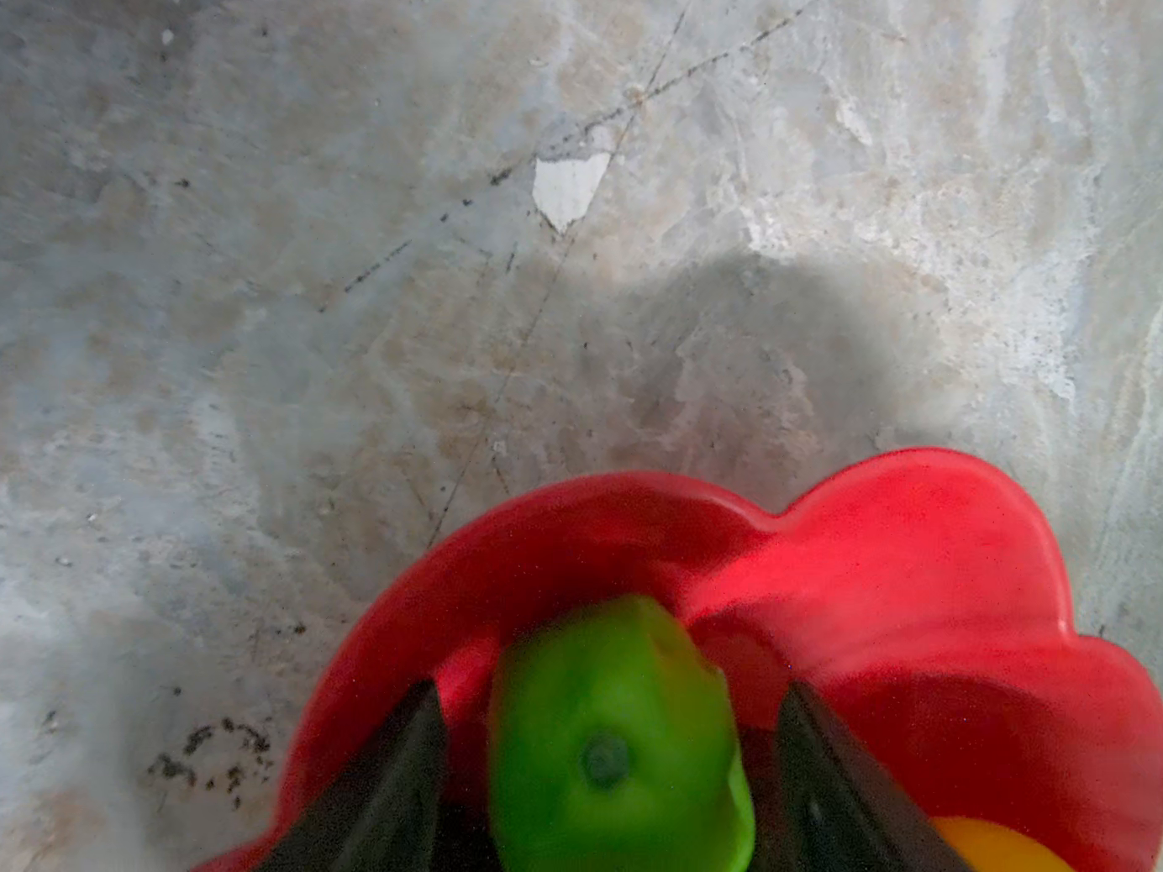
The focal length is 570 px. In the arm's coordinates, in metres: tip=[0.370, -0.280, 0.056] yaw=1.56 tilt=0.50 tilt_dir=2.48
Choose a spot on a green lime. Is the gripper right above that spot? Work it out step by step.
Green lime: at (618, 735)
Where the gripper would land: (603, 709)
Error right in the image ≈ -0.002 m
Error up in the image ≈ 0.003 m
Image right, in the arm's axes = (cos(yaw), sin(yaw)) = (cos(1.56), sin(1.56)) = (0.011, 1.000)
Image up, in the arm's axes = (-sin(yaw), cos(yaw)) = (-1.000, 0.011)
Move = error right × image right + error up × image up = -0.002 × (0.011, 1.000) + 0.003 × (-1.000, 0.011) = (-0.003, -0.002) m
Goal = tip + move = (0.370, -0.280) + (-0.003, -0.002) = (0.367, -0.282) m
Length of the move = √((-0.003)² + (-0.002)²) = 0.004 m
Lined up (within 0.02 m)? 0.004 < 0.02, so yes
